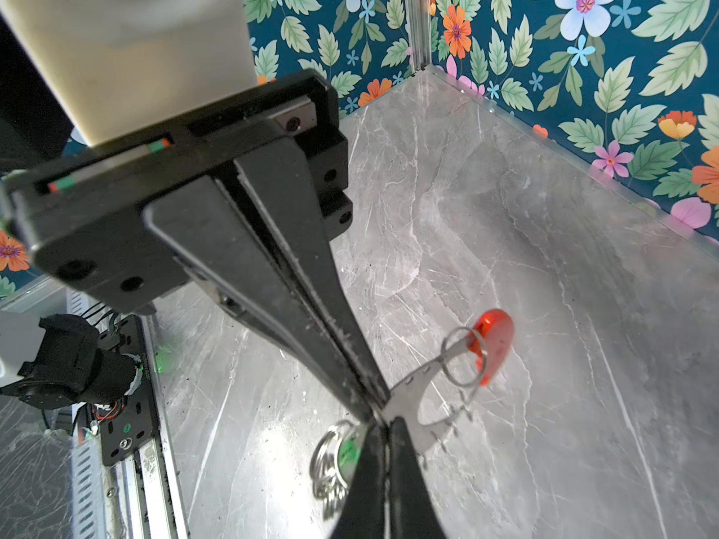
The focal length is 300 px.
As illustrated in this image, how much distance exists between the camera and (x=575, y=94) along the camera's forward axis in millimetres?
439

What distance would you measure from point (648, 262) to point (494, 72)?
0.412m

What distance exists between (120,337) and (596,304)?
0.689 meters

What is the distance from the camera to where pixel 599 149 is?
1.470 feet

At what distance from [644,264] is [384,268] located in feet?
1.138

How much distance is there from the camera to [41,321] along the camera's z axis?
0.367 m

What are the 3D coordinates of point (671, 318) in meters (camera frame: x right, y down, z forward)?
(0.375, 0.055, 0.333)

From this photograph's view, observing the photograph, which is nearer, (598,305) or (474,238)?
(598,305)

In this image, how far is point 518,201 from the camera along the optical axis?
17.98 inches

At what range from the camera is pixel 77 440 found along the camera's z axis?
0.463m

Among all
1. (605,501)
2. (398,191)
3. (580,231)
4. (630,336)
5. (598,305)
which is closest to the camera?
(605,501)

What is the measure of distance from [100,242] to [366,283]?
38.4 centimetres

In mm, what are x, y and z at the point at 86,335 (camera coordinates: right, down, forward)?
(-334, 76, 408)

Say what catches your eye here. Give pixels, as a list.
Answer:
- red segment [493, 345]

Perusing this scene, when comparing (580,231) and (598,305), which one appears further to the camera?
(580,231)

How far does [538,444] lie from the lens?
318 mm

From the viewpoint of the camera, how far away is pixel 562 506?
291 millimetres

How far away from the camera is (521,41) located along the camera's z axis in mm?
471
